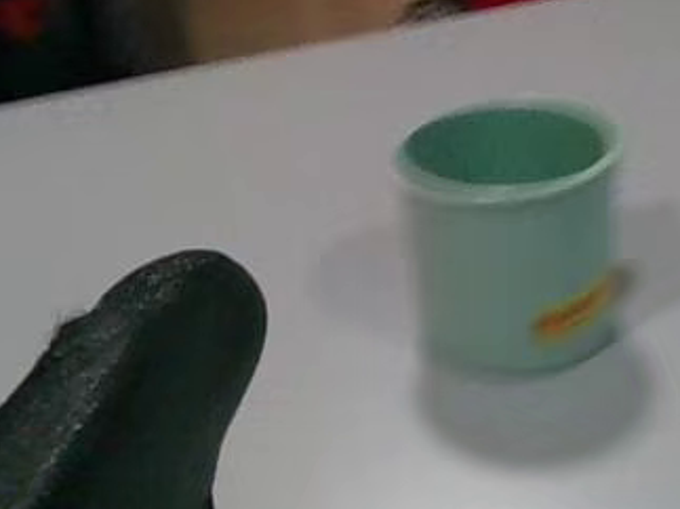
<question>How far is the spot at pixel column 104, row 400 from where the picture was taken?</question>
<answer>7.0 cm</answer>
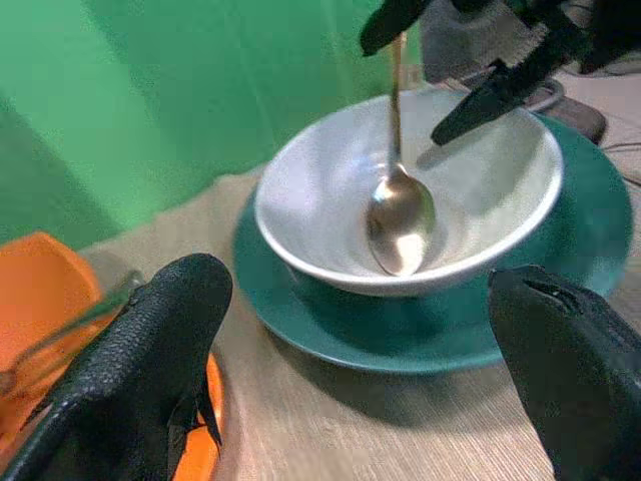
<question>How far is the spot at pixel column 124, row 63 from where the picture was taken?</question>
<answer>28.7 cm</answer>
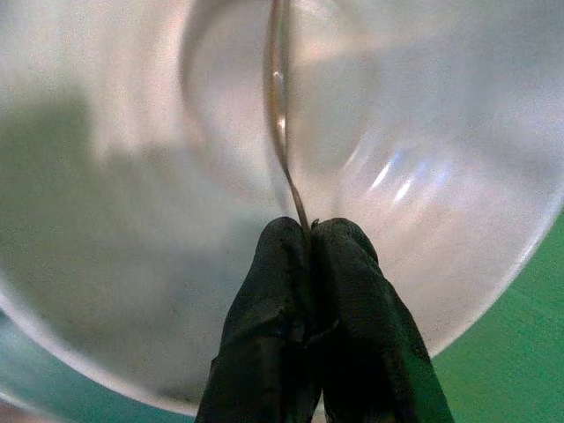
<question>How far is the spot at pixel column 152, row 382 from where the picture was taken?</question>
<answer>8.7 cm</answer>
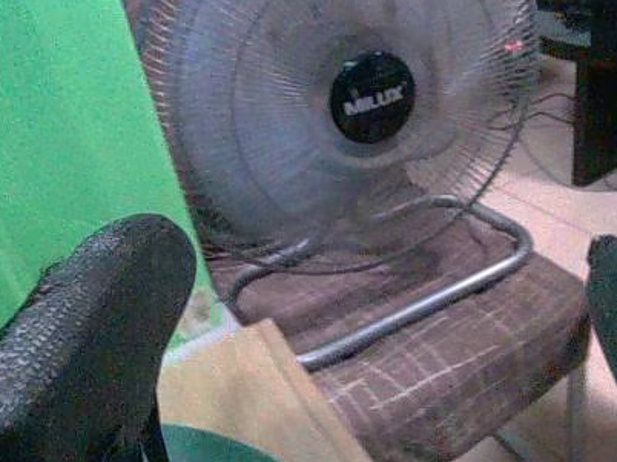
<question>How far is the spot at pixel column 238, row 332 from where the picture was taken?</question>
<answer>35.7 cm</answer>
